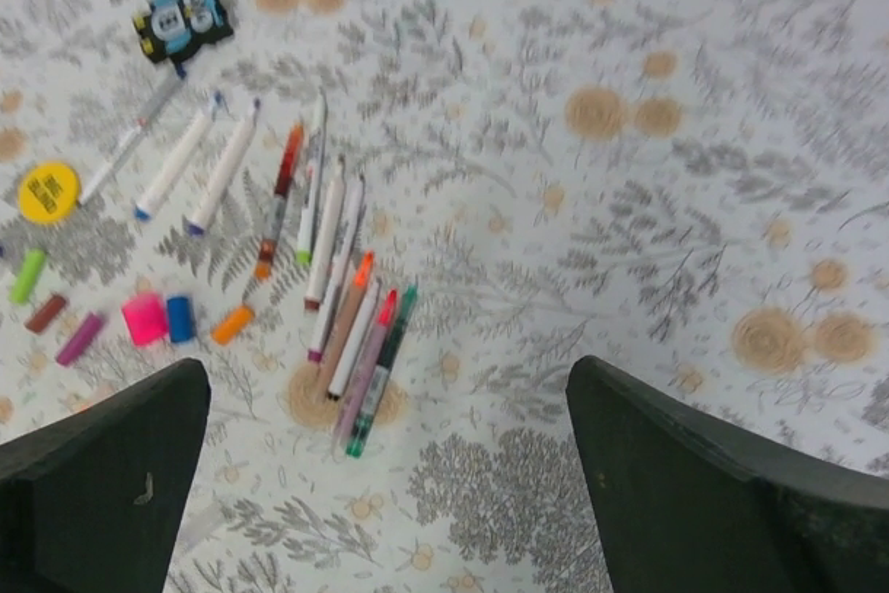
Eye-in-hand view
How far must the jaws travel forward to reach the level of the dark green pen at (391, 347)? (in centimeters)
It's 15.3 centimeters.

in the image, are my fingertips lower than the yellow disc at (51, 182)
Yep.

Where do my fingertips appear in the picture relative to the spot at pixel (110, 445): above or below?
In the picture, the fingertips are above the spot at pixel (110, 445).

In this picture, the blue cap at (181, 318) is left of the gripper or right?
For the blue cap at (181, 318), it's left.

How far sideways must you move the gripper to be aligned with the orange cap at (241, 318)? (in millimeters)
Best guess: 101 millimeters left.

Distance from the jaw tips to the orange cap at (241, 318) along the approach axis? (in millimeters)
Approximately 179 millimeters.

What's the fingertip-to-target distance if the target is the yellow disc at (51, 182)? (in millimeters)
The fingertips are 435 millimeters from the yellow disc at (51, 182).

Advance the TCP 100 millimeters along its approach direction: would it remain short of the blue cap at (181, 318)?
Yep.

